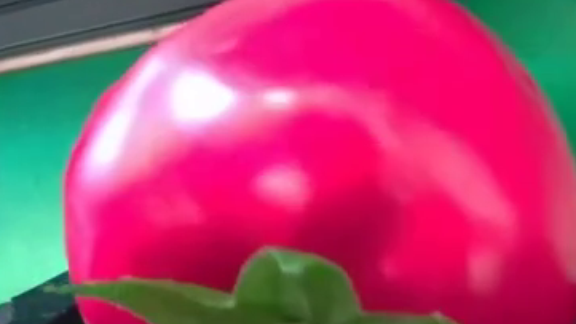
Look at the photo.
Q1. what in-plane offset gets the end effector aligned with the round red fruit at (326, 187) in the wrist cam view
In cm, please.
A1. left: 0.6, then up: 3.3

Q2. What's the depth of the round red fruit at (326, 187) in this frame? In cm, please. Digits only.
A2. 6.0

